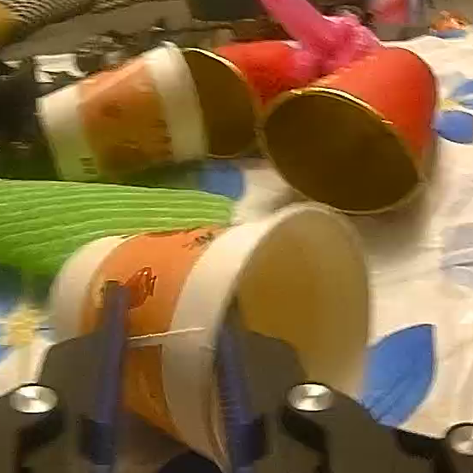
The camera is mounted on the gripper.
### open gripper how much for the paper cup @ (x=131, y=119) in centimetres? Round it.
around 6 cm

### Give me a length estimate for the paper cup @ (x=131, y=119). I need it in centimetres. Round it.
around 8 cm

